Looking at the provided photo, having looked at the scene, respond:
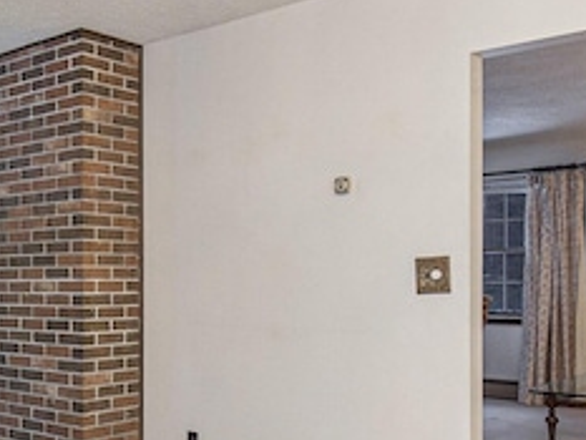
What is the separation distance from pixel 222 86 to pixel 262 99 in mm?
272

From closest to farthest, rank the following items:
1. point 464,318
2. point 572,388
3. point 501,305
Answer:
point 464,318 → point 572,388 → point 501,305

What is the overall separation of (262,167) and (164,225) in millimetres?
701

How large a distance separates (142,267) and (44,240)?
575mm

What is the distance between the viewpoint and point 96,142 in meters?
4.36

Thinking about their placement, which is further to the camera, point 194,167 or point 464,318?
point 194,167

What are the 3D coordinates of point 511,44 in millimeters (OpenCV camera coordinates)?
(821, -667, 3556)

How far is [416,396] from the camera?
361 centimetres

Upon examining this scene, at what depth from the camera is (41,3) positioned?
12.8 ft

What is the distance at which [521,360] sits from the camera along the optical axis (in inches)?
331

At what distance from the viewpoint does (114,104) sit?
14.7 ft

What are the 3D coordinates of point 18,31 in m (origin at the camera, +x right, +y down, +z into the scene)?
(-1.44, -0.99, 4.29)

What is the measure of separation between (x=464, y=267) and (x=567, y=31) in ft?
3.11

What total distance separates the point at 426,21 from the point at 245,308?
1.54 metres

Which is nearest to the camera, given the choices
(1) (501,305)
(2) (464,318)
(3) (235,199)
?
(2) (464,318)

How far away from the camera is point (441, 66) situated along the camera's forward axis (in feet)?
12.1

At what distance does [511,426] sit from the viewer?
7.04 meters

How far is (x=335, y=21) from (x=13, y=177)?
193 centimetres

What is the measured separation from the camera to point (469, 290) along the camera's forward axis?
3530 mm

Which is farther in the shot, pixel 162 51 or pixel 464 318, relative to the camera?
pixel 162 51

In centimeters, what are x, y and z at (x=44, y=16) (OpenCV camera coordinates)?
(-123, -100, 407)

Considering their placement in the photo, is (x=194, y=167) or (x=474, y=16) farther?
(x=194, y=167)

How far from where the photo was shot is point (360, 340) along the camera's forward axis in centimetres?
379
